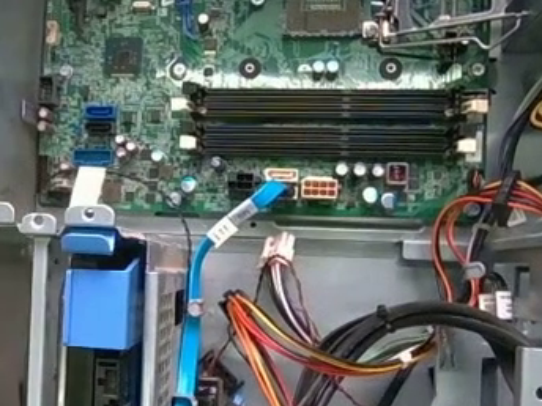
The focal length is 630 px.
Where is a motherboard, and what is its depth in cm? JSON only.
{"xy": [257, 24], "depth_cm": 34.5}
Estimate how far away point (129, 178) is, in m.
0.350
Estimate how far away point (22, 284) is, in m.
0.361
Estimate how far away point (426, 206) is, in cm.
32.9
